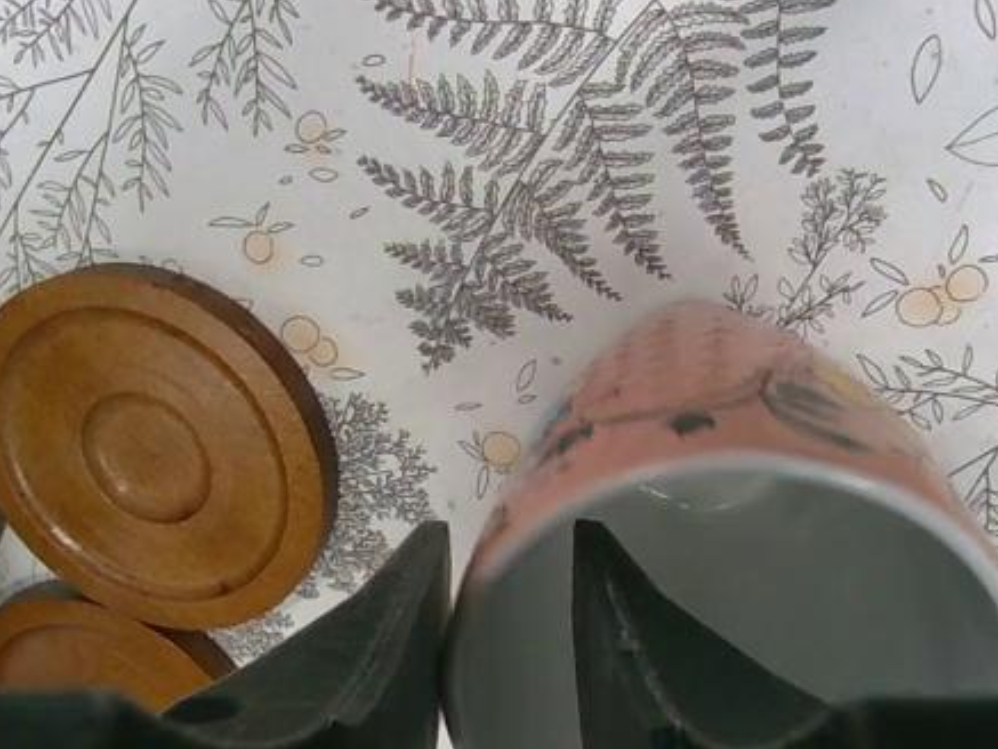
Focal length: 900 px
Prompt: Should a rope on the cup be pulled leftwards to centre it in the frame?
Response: yes

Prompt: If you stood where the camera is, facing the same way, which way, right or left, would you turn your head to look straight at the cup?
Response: right

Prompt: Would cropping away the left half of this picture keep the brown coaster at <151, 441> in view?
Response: no

